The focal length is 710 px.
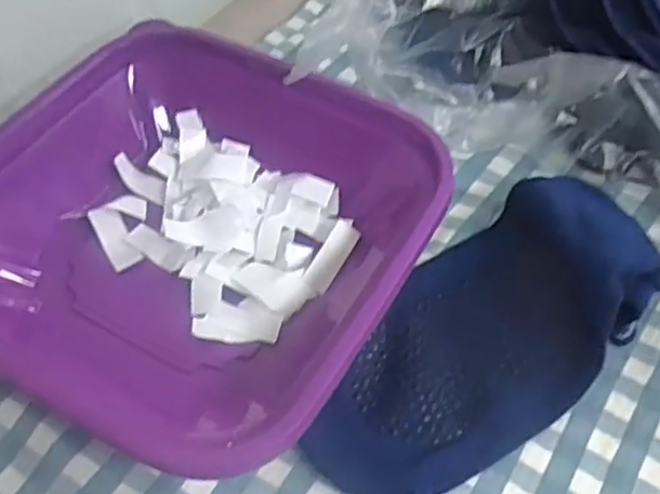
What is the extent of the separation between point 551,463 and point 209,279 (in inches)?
6.24

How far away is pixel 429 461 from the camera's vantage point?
0.26 metres

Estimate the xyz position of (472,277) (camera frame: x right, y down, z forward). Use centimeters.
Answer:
(6.2, 1.3, 31.0)

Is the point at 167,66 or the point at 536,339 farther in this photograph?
the point at 167,66

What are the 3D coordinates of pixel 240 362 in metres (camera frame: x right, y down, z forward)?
(-0.036, 0.047, 0.289)

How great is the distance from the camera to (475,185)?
346 millimetres

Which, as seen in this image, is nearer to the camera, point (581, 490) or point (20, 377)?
point (581, 490)

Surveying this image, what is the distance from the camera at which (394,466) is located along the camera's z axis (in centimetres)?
26.2

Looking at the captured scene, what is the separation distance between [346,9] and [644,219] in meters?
0.17

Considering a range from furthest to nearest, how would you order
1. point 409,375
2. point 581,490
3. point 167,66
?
point 167,66 → point 409,375 → point 581,490

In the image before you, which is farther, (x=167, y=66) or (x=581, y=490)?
(x=167, y=66)

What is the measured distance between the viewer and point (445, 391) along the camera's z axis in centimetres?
28.1

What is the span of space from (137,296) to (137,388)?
1.80 inches

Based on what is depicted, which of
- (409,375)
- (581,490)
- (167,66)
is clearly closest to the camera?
(581,490)

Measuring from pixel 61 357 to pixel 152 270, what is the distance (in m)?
0.05

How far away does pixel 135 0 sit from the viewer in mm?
383

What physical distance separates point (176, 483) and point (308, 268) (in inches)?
4.05

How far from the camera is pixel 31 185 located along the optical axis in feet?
1.08

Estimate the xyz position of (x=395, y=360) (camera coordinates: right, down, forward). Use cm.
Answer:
(2.7, 4.6, 28.8)

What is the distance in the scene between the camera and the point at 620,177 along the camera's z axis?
338mm

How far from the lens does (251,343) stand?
295mm

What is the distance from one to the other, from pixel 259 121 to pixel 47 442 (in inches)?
6.82

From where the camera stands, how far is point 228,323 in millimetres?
301
